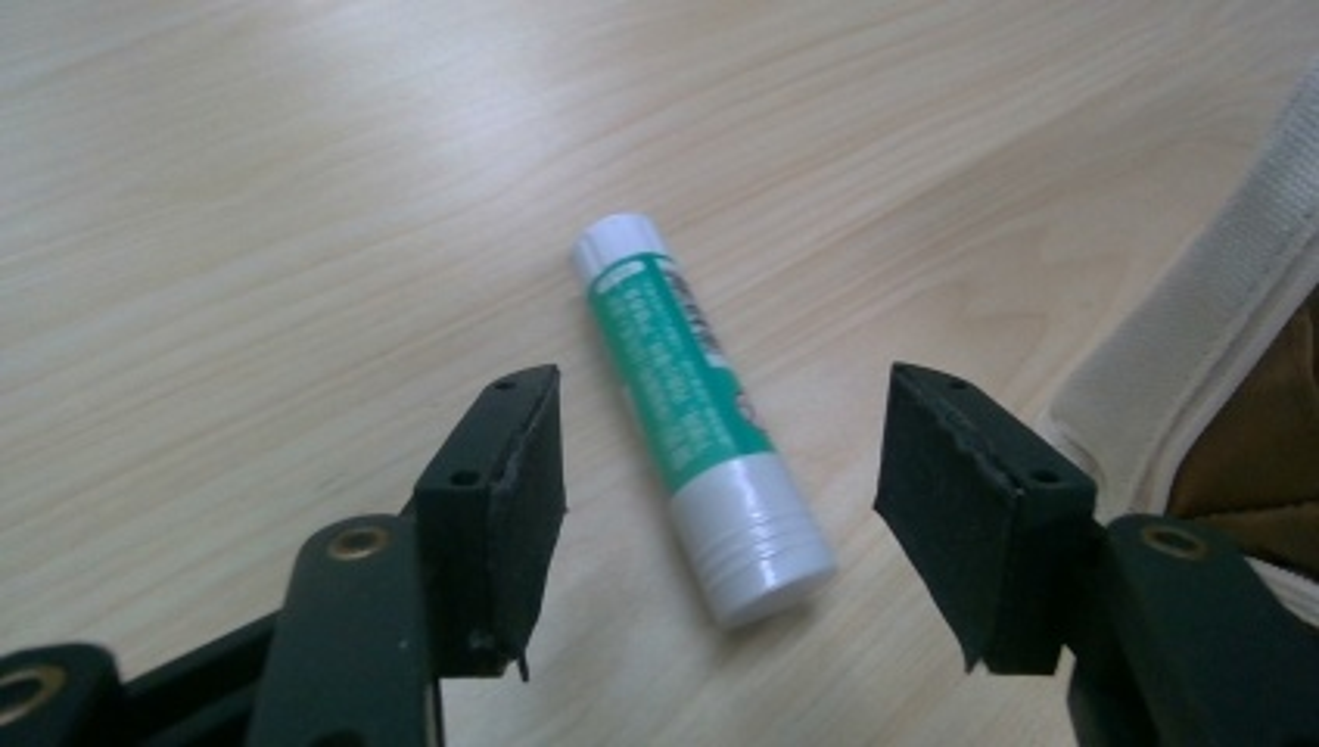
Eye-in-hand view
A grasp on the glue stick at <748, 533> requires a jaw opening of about 2.3 centimetres.
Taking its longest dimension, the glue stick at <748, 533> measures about 10.2 centimetres.
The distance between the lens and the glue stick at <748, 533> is 13.2 centimetres.
